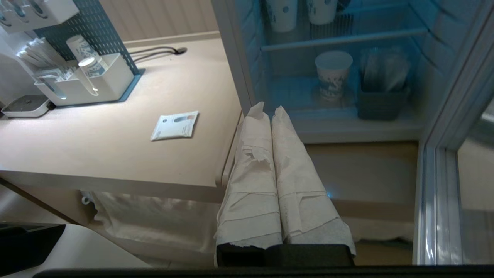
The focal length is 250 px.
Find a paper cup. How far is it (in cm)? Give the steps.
Location: (319, 11)
Edges: (308, 12), (335, 12)
Apparent size = 335 - 308 = 27 px
Actual size ≈ 5.4 cm
Distance from the camera = focal length * actual size / apparent size = 250 * 5.4 / 27 = 50.0 cm
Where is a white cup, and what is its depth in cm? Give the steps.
Location: (333, 61)
Edges: (332, 51), (340, 97)
Apparent size = sqrt((340 - 332)^2 + (97 - 51)^2) = 47 px
Actual size ≈ 10.3 cm
Distance from the camera = focal length * actual size / apparent size = 250 * 10.3 / 47 = 54.8 cm
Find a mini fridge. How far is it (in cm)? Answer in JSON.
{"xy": [440, 30], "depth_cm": 39.7}
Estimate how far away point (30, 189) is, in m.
0.93
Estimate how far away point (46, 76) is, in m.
0.85
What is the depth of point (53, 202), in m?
1.01
